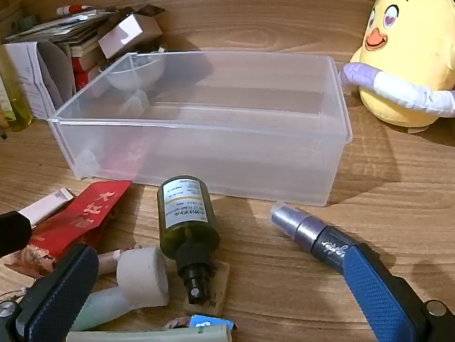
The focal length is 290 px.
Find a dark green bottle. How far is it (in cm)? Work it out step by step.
Pixel: (190, 238)
Endpoints: (160, 241), (219, 238)
Span in the image = √((219 − 160)² + (241 − 238)²) = 59 px
Actual span ≈ 4.0 cm
Distance = focal length × actual span ÷ span in the image = 290 × 4.0 ÷ 59 = 19.7 cm
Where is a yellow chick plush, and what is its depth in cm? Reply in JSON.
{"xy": [412, 57], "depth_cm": 22.8}
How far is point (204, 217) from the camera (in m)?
0.19
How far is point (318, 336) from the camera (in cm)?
15.2
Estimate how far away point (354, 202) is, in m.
0.23
